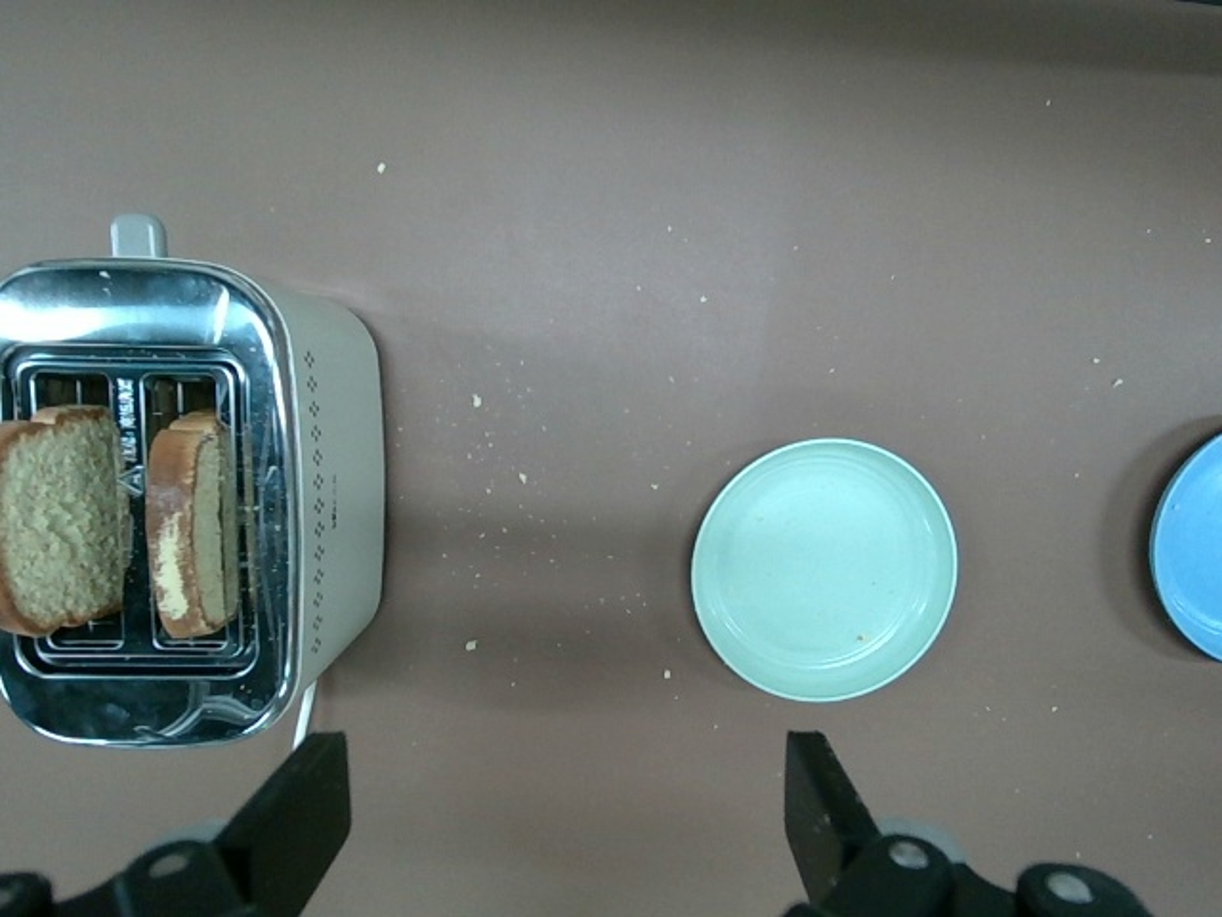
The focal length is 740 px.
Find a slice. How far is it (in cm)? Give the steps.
Location: (65, 524)
Edges: (64, 407), (64, 625)
Size in the image = 625 - 407 = 218 px
Physical size ≈ 10.5 cm
Distance from the camera = focal length × physical size / size in the image = 740 × 10.5 / 218 = 35.6 cm
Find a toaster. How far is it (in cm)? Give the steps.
Location: (149, 335)
Edges: (192, 262), (192, 744)
Size in the image = 744 - 262 = 482 px
Physical size ≈ 24.2 cm
Distance from the camera = focal length × physical size / size in the image = 740 × 24.2 / 482 = 37.2 cm
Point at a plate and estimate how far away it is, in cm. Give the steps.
Location: (825, 558)
Edges: (692, 570), (955, 570)
Size in the image = 955 - 692 = 263 px
Physical size ≈ 19.8 cm
Distance from the camera = focal length × physical size / size in the image = 740 × 19.8 / 263 = 55.7 cm
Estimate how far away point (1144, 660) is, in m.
0.579
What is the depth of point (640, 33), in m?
0.516
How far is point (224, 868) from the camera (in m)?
0.104
